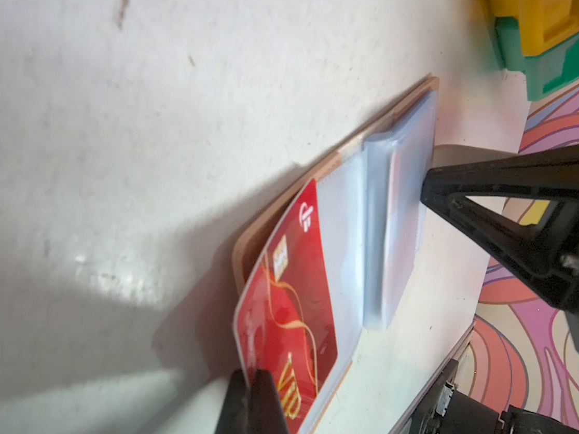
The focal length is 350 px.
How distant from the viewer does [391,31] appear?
13.8 cm

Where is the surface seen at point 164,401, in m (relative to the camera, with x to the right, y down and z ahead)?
(-0.032, 0.044, 0.088)

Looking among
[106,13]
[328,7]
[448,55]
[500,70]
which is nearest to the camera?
[106,13]

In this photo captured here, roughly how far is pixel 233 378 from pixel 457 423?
0.443 metres

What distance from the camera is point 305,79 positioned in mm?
100

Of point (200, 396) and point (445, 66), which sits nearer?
point (200, 396)

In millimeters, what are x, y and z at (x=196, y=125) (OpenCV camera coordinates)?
(-20, -19, 73)

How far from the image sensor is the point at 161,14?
0.060 m

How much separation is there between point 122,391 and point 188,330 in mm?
19

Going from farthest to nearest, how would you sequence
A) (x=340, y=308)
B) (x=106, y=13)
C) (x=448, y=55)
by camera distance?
(x=448, y=55) → (x=340, y=308) → (x=106, y=13)

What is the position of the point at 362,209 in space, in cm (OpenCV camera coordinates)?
(2.9, -0.3, 14.9)

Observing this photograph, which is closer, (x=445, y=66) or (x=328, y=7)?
(x=328, y=7)

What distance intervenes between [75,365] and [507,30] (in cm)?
33.6

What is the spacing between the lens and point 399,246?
6.95 inches

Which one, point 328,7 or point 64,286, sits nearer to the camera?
point 64,286

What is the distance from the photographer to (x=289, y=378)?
0.395 feet

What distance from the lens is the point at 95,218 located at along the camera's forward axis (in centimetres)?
6.0

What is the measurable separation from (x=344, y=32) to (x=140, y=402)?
11.3 centimetres

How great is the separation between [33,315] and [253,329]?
5.3 cm

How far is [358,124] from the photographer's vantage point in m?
0.135

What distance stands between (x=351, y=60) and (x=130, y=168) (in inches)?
3.36

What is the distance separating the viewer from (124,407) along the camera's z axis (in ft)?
0.257

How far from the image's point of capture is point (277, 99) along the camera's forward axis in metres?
0.092
